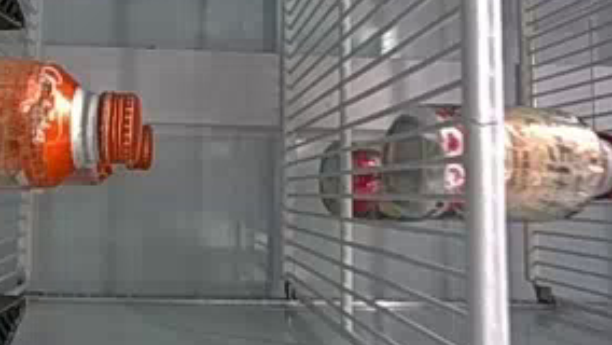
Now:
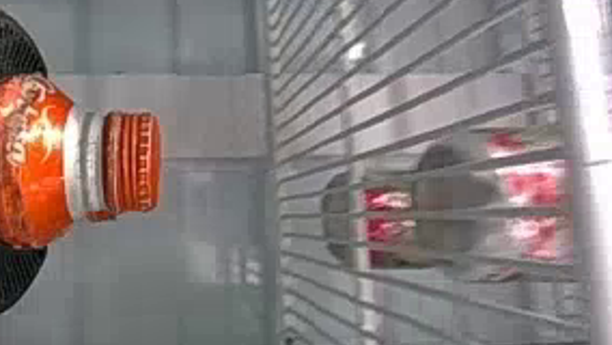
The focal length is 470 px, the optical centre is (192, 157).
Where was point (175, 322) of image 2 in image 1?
[191, 265]
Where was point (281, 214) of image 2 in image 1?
[287, 176]
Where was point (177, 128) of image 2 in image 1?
[201, 98]
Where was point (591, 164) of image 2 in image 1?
[482, 125]
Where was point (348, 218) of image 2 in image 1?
[338, 175]
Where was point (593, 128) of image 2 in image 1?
[485, 99]
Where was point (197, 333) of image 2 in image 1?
[209, 275]
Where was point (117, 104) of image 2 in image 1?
[149, 75]
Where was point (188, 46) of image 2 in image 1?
[214, 26]
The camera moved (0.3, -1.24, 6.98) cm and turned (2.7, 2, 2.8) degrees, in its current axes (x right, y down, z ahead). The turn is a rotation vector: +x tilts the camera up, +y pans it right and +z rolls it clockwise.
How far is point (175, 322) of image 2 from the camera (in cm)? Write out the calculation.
Match in image 1: (191, 265)
Lens distortion: small
With the camera's turn undone = (191, 265) rotated by (-2.7, -2, -2.8) degrees = (180, 289)
Disparity in y = 289 − 322 = -33 px
Pixels from centre = 289 − 157 = 132 px
Depth = (focal length × move down − pixels from centre × move ahead) / disparity = (470 × (-1.24) − 132 × 6.98) / (-33) = (-582.8 − 921.36) / (-33) = -1504.16 / (-33) = 45.6 cm
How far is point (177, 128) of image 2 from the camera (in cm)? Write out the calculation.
Match in image 1: (201, 98)
Lens distortion: small
With the camera's turn undone = (201, 98) rotated by (-2.7, -2, -2.8) degrees = (182, 120)
Disparity in y = 120 − 128 = -8 px, too small to triangulate
Depth ≈ 46.1 cm
